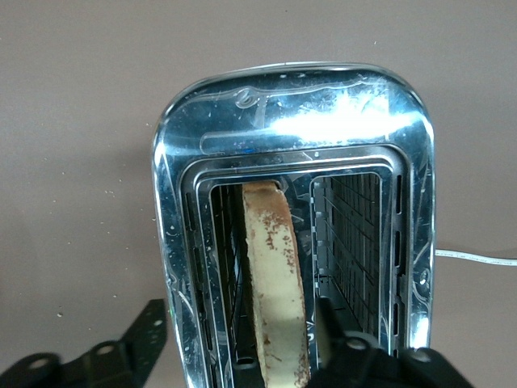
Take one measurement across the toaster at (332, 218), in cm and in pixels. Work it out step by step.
Physical span: about 14.8 cm
Endpoints: (159, 236), (434, 209)
Span in the image = sqrt((434 - 159)^2 + (236 - 209)^2) = 276 px
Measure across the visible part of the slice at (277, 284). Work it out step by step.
Physical span: about 2.0 cm
Endpoints: (251, 288), (300, 282)
Span in the image = sqrt((300 - 251)^2 + (288 - 282)^2) = 49 px
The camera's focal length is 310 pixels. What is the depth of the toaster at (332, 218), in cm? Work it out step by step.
Distance from the camera = focal length * physical span / span in the image = 310 * 14.8 / 276 = 16.6 cm
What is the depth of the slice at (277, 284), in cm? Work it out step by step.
Distance from the camera = focal length * physical span / span in the image = 310 * 2.0 / 49 = 12.7 cm
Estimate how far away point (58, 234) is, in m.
0.355
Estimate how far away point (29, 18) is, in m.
0.306
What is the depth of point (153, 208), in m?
0.351
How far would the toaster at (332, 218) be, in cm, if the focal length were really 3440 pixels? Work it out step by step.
Distance from the camera = focal length * physical span / span in the image = 3440 * 14.8 / 276 = 184.5 cm
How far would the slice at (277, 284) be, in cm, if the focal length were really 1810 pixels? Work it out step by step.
Distance from the camera = focal length * physical span / span in the image = 1810 * 2.0 / 49 = 73.9 cm
